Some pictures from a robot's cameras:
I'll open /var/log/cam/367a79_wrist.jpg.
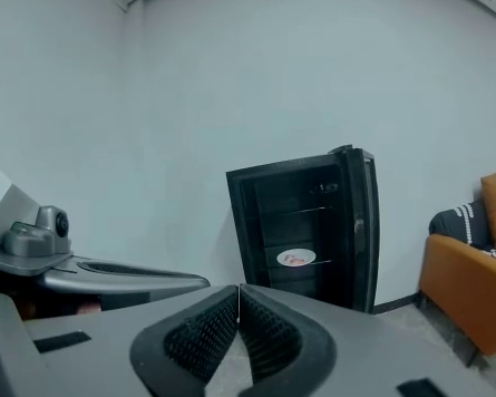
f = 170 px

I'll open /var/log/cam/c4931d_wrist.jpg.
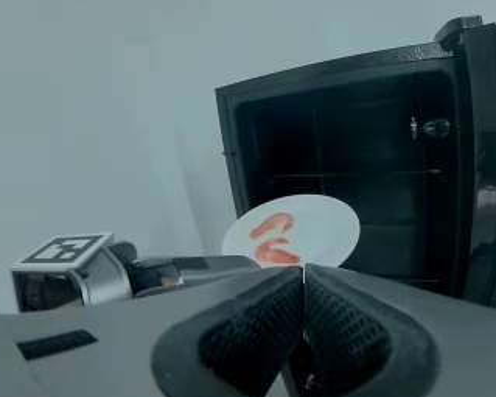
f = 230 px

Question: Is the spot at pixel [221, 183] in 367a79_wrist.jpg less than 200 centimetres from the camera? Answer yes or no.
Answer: Yes

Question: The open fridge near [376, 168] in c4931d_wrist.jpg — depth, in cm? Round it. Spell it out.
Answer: Fifty-five centimetres

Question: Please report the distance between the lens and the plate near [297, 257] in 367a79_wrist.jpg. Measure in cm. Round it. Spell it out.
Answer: Sixty-seven centimetres

